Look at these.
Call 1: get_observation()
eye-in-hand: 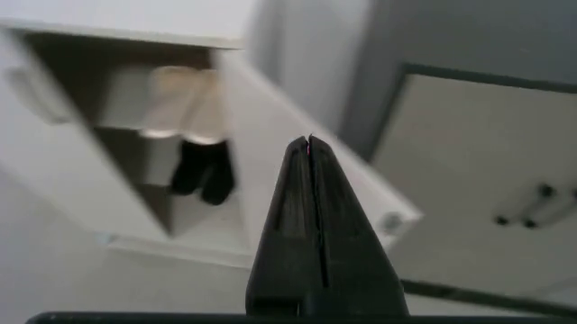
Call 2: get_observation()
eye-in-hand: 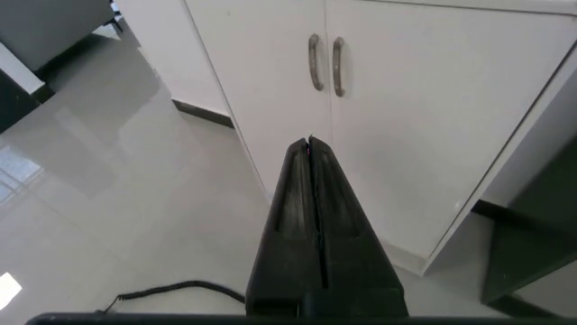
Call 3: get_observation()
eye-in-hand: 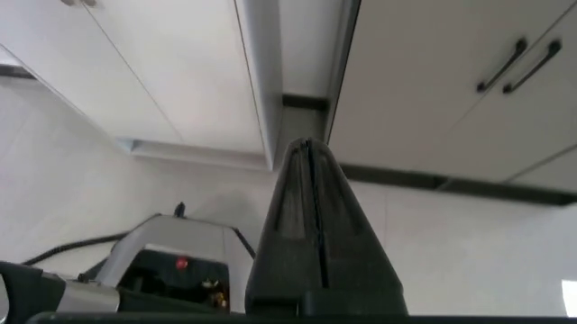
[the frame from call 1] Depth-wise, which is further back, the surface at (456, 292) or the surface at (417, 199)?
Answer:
the surface at (456, 292)
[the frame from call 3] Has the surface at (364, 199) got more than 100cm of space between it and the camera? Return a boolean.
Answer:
false
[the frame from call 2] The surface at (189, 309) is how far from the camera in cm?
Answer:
approximately 83.0cm
